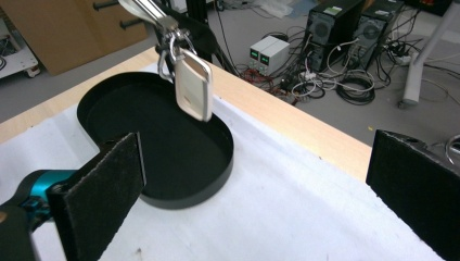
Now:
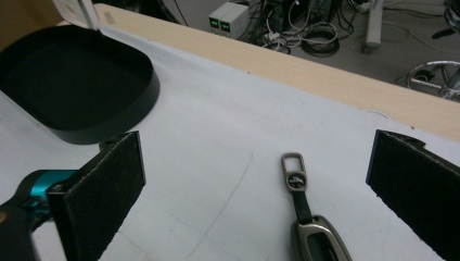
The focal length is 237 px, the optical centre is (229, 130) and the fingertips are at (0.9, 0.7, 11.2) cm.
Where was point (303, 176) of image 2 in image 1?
out of view
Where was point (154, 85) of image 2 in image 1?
[232, 158]
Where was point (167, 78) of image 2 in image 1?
[240, 148]
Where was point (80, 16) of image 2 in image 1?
[198, 105]
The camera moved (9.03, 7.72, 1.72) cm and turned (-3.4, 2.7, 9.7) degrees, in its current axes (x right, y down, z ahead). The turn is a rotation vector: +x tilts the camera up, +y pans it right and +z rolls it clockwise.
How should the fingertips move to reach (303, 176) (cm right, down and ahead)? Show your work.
Match in image 1: out of view, so can't triangulate
Depth by eye ≈ 21.9 cm
Right of the camera = (x - centre x) * depth / focal length = (303 - 229) * 21.9 / 237 = 6.8 cm
Down from the camera = (y - centre y) * depth / focal length = (176 - 130) * 21.9 / 237 = 4.3 cm
From the fingertips = (right, down, depth) - fingertips = (6.8, 4.3, 21.9) - (0.9, 0.7, 11.2) = (5.9, 3.6, 10.7) cm
If I closed now, would that point be between the fingertips? no
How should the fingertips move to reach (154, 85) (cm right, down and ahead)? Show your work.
Match in image 1: (232, 158)
Lens distortion: small
Corrected for the turn = (232, 158) rotated by (3.4, -2.7, -9.7) degrees = (224, 144)
Disparity in x = 224 - 154 = 70 px
Pixels from centre = 224 - 229 = -5 px
Depth = (focal length * move right - pixels from centre * move ahead) / disparity = (237 * 9.03 - (-5) * 1.72) / 70 = (2140.11 - (-8.6)) / 70 = 2148.71 / 70 = 30.7 cm
Right of the camera = (x - centre x) * depth / focal length = (154 - 229) * 30.7 / 237 = -9.7 cm
Down from the camera = (y - centre y) * depth / focal length = (85 - 130) * 30.7 / 237 = -5.8 cm
From the fingertips = (right, down, depth) - fingertips = (-9.7, -5.8, 30.7) - (0.9, 0.7, 11.2) = (-10.6, -6.5, 19.5) cm
If I closed now, would that point be between the fingertips? no
